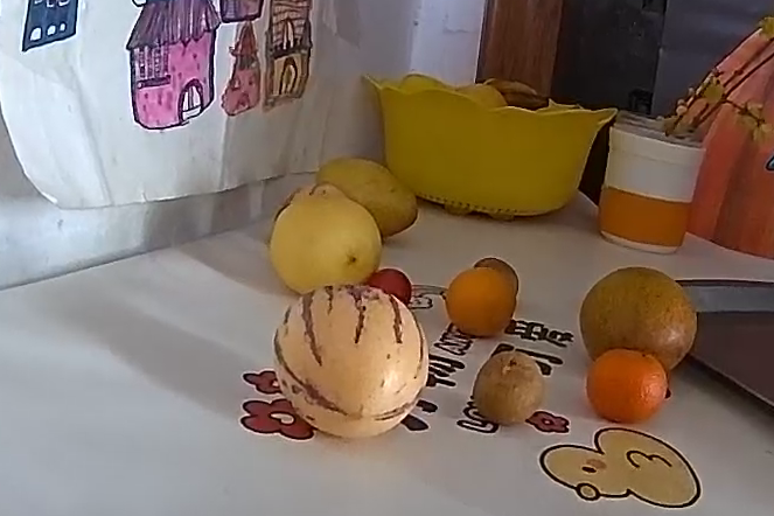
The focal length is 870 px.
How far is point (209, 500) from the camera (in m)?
0.25
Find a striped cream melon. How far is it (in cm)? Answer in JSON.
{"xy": [349, 363], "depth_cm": 28.0}
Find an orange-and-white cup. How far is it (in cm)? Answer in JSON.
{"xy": [650, 194], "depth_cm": 66.9}
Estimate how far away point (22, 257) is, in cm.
37.5
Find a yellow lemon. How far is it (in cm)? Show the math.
Position in the image: (326, 241)
Edge pixels: (267, 247), (377, 224)
Size in pixels = sqrt((377 - 267)^2 + (247 - 224)^2) = 112 px
Actual size ≈ 5.7 cm
Depth = focal length * actual size / size in pixels = 870 * 5.7 / 112 = 44.3 cm
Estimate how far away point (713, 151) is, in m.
0.97
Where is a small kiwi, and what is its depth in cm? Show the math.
Position in the image: (507, 387)
Edge pixels: (496, 423), (523, 351)
Size in pixels = sqrt((523 - 496)^2 + (423 - 351)^2) = 77 px
Actual size ≈ 2.9 cm
Depth = focal length * actual size / size in pixels = 870 * 2.9 / 77 = 32.8 cm
